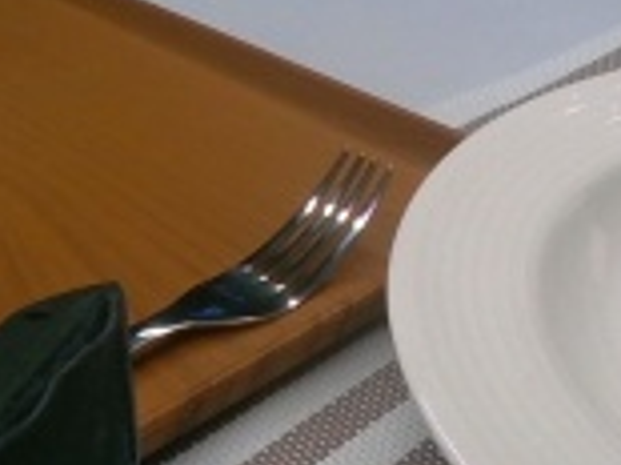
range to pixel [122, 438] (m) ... 0.089
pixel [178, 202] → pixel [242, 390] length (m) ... 0.093
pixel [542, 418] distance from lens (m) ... 0.140
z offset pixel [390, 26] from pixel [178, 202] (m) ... 0.112
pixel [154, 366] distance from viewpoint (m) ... 0.200
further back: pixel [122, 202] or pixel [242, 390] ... pixel [122, 202]
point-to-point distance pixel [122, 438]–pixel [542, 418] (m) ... 0.078
